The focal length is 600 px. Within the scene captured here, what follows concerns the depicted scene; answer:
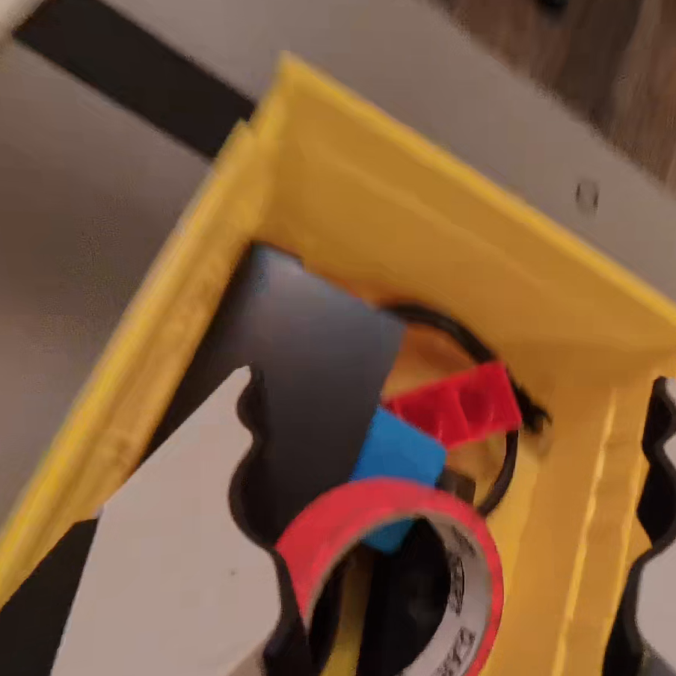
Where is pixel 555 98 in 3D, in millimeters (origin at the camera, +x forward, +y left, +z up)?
(1490, -547, 573)

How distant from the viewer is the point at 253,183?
0.249m

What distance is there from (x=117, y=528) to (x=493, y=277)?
22.4cm

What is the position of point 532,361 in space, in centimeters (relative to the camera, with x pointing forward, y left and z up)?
(31.8, -10.9, -1.4)

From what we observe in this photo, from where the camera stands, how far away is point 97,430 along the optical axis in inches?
7.31

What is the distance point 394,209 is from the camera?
27.2 centimetres

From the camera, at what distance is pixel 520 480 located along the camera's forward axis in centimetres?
31.6

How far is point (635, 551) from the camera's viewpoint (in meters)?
0.226

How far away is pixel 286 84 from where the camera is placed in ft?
0.789

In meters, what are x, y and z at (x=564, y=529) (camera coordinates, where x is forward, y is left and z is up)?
(0.274, -0.114, -0.095)

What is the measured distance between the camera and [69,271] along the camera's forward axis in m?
0.297

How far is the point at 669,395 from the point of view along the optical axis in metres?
0.108

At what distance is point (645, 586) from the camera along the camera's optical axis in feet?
0.220
